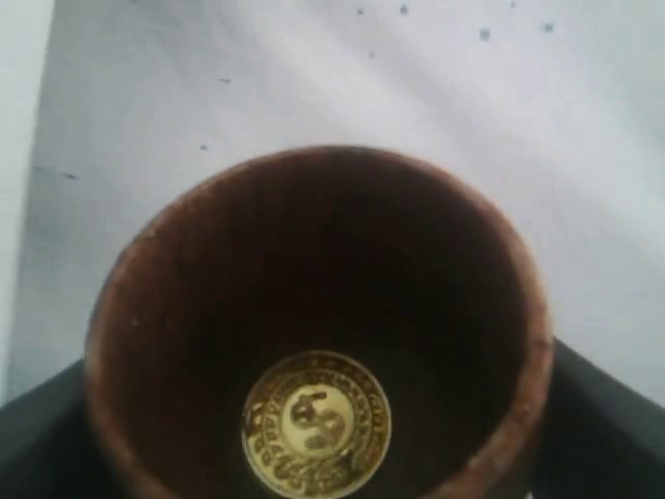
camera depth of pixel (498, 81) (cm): 49.0
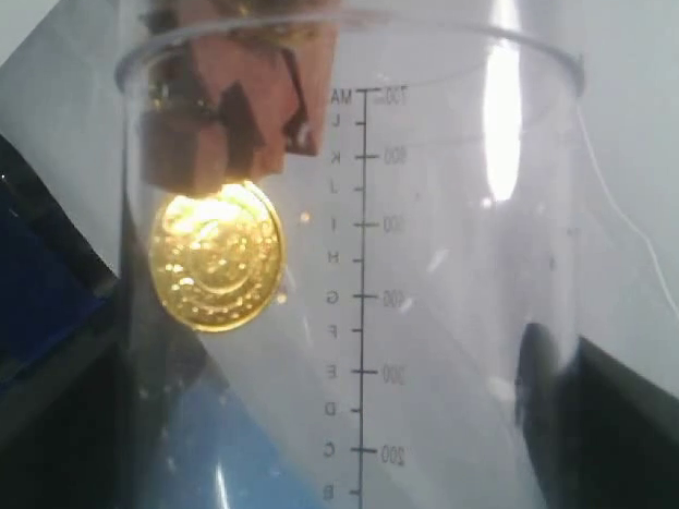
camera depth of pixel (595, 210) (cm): 54.1
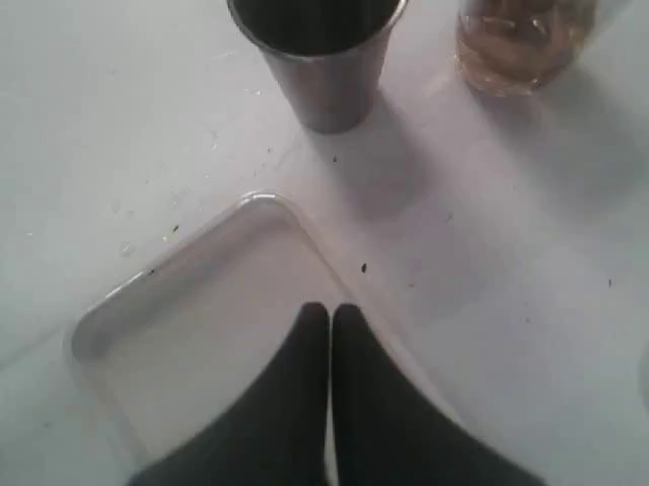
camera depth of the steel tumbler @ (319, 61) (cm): 22.5
